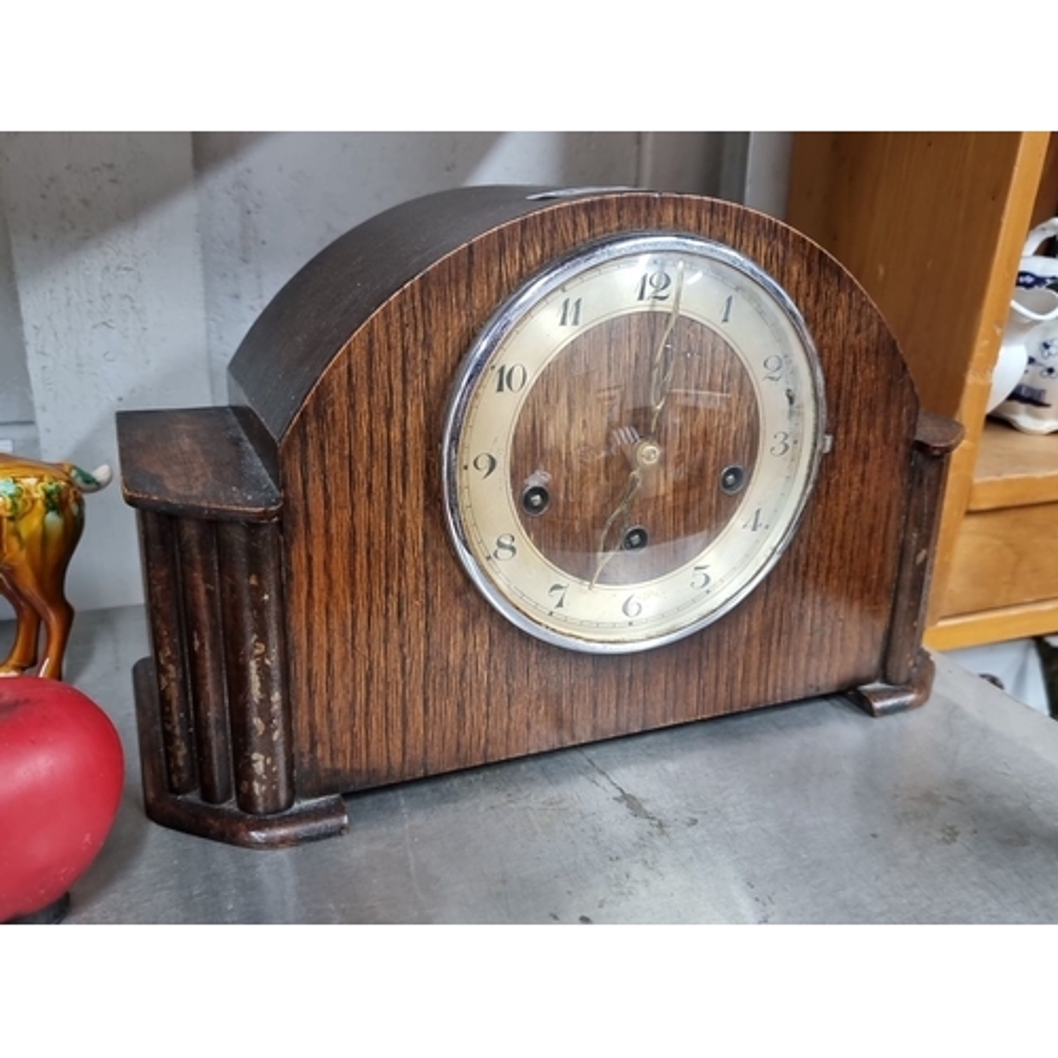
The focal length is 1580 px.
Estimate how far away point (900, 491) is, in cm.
67.5
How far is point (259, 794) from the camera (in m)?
0.592
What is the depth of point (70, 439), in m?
0.776
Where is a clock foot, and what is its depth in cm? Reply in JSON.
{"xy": [229, 809], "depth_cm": 59.9}
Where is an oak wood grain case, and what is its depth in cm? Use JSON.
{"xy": [373, 561], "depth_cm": 58.5}
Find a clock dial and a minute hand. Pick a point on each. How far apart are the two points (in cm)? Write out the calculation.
Clock dial: at (631, 443), depth ≈ 61.0 cm
Minute hand: at (663, 360), depth ≈ 60.6 cm
Offset in the image plane ≈ 3.4 cm
Depth offset = 61.0 - 60.6 = 0.4 cm
Total distance = √(offset in the image plane² + depth offset²) = √(3.4² + 0.4²) = 3.4 cm
